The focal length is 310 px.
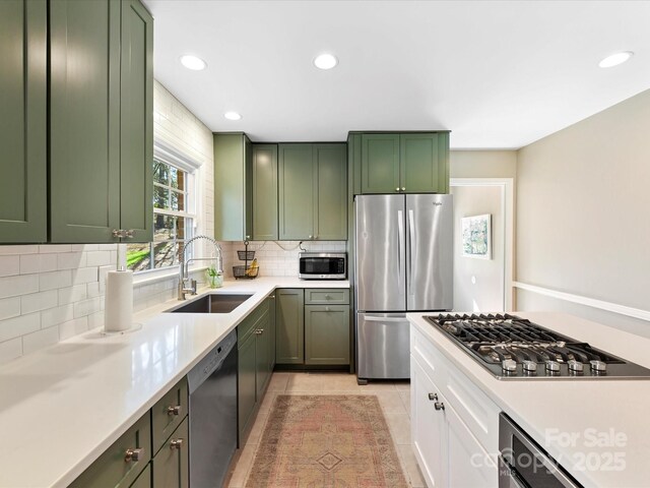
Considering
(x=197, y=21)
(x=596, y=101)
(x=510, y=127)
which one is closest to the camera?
(x=197, y=21)

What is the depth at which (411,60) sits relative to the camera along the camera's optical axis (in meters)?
1.89

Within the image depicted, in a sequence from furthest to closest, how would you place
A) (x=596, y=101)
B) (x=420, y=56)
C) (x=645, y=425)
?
(x=596, y=101)
(x=420, y=56)
(x=645, y=425)

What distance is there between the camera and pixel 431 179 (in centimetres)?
319

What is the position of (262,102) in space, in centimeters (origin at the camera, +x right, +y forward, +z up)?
(-50, 247, 113)

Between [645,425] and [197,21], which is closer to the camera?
[645,425]

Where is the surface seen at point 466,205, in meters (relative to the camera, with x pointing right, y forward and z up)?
(2.42, 5.28, 0.65)

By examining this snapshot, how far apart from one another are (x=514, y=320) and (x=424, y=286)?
4.33ft

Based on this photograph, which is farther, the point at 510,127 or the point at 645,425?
the point at 510,127

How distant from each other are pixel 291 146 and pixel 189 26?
1.94 m

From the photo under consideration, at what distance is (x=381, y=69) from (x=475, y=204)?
12.0ft

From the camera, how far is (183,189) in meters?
2.83

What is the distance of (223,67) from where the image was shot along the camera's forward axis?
6.45ft

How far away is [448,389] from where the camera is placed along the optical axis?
1289 mm

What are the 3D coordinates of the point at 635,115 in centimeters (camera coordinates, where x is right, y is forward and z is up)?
(244, 243, 101)

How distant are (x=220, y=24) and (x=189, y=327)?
157cm

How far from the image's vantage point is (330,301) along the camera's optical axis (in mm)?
3213

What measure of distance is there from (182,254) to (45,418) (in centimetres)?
174

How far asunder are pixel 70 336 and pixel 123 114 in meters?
1.04

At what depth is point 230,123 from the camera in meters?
2.94

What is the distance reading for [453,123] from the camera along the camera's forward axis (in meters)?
2.96

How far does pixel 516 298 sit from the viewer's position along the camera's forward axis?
383 centimetres

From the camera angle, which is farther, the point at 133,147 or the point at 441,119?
the point at 441,119
